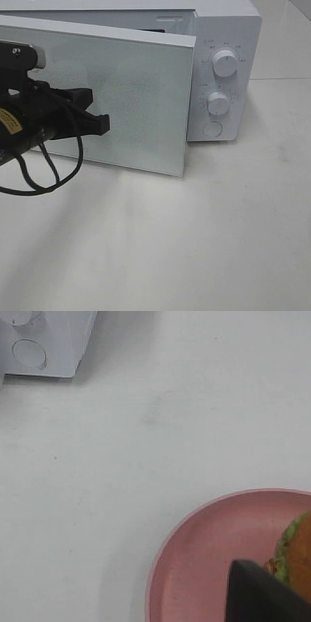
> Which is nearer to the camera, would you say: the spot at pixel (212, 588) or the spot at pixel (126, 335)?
The spot at pixel (212, 588)
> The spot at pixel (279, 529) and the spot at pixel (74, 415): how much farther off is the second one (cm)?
10.9 cm
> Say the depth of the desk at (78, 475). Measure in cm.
45.0 cm
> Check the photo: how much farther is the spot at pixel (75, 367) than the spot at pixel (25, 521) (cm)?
10.2 cm
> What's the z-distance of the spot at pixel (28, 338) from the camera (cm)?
48.5 cm
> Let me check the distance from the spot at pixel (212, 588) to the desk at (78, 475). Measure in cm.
16.0 cm
